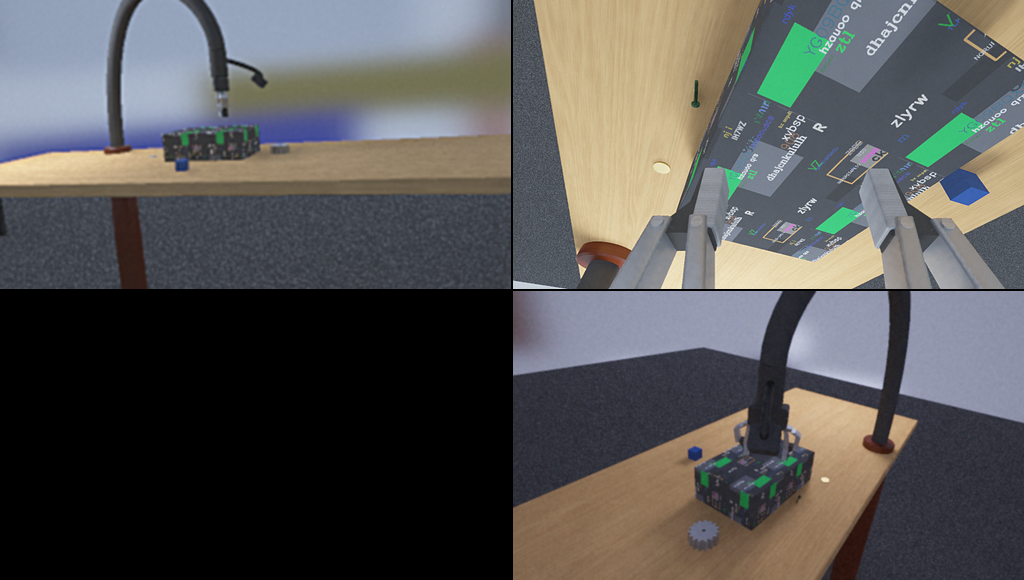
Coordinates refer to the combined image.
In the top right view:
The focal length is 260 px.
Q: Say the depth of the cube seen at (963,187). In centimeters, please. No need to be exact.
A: around 26 centimeters
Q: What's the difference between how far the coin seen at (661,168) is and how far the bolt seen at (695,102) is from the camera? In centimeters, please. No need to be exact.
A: around 6 centimeters
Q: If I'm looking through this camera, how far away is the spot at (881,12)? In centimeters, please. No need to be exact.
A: around 10 centimeters
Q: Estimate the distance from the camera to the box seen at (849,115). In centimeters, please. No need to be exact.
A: around 13 centimeters
